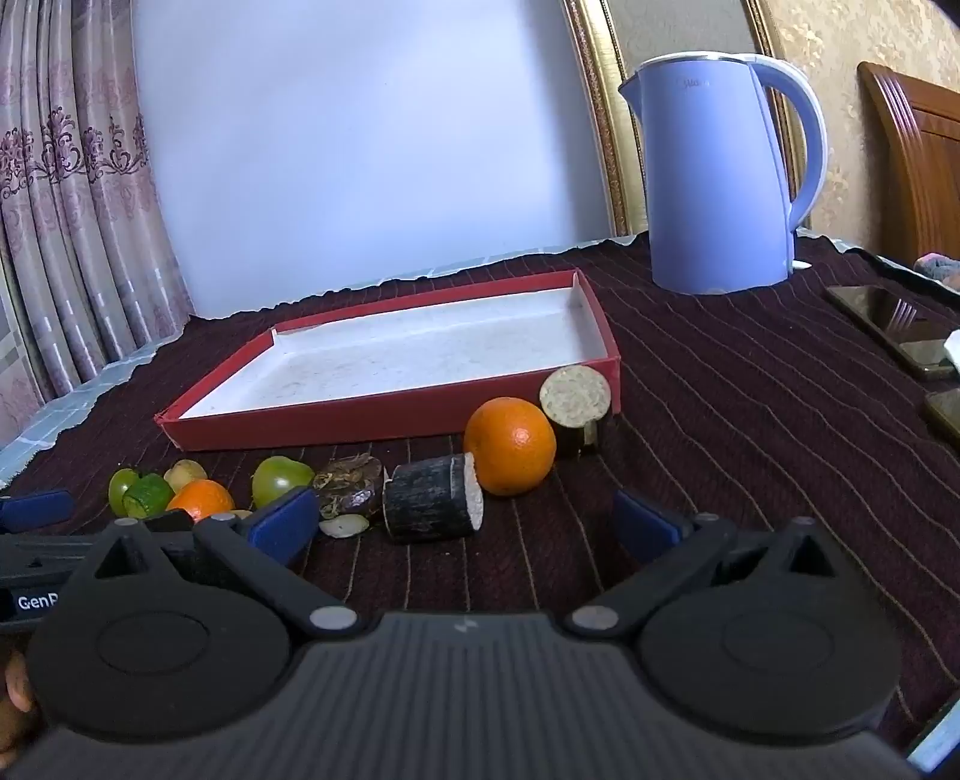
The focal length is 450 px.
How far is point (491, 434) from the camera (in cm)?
17.9
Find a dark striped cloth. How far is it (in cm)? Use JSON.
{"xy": [761, 410], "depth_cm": 19.4}
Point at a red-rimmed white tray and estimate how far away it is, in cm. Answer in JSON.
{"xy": [401, 366], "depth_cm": 34.9}
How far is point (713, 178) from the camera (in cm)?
31.5
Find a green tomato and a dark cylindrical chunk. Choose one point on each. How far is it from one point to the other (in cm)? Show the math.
Green tomato: pixel (278, 475), depth ≈ 19.6 cm
Dark cylindrical chunk: pixel (431, 499), depth ≈ 16.2 cm
Offset across the image ≈ 7.7 cm
Depth offset = 19.6 − 16.2 = 3.4 cm
Straight-line distance = √(offset across the image² + depth offset²) = √(7.7² + 3.4²) = 8.4 cm
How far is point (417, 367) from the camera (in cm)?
33.9
